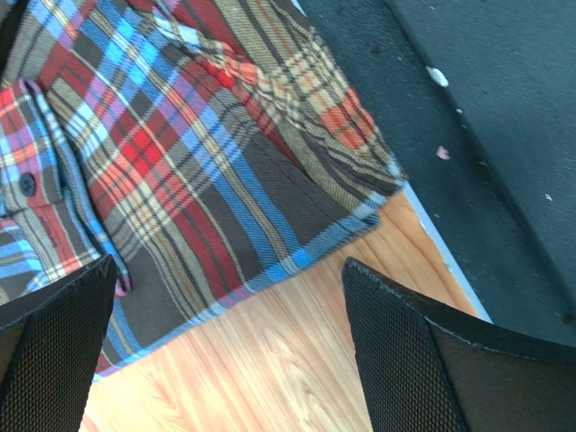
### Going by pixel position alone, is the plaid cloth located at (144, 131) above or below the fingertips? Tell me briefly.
In the image, the plaid cloth located at (144, 131) is above the fingertips.

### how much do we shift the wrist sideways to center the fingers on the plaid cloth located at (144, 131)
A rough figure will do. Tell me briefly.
Roughly 39 millimeters to the left.

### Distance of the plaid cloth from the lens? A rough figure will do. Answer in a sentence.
I'd estimate 175 millimeters.

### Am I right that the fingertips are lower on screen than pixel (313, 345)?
No.

